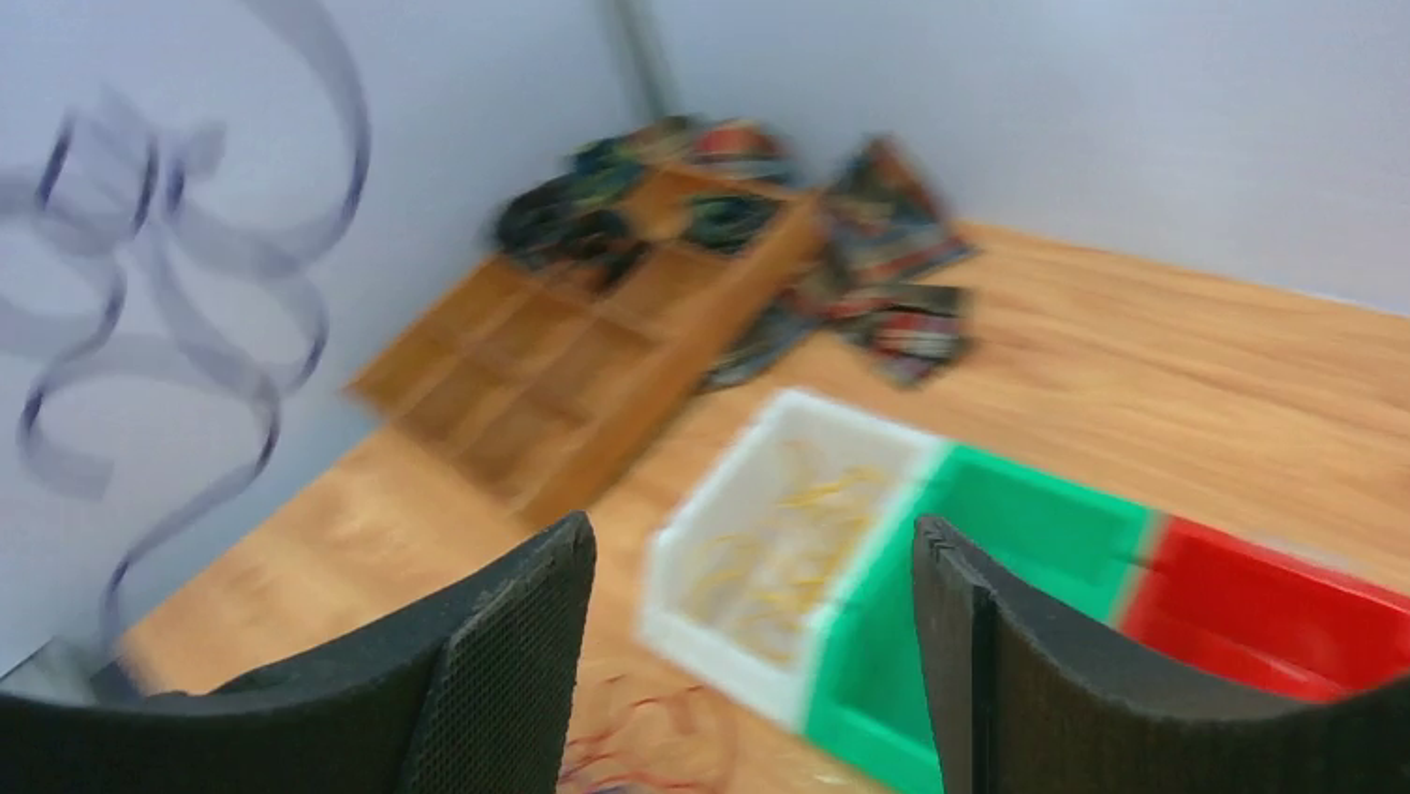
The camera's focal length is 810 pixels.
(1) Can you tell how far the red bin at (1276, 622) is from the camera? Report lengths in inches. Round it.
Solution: around 16 inches
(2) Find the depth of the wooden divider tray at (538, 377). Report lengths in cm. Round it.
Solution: around 63 centimeters
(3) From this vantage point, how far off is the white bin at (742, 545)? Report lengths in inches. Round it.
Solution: around 21 inches
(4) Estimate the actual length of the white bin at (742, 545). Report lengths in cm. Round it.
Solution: around 18 centimeters
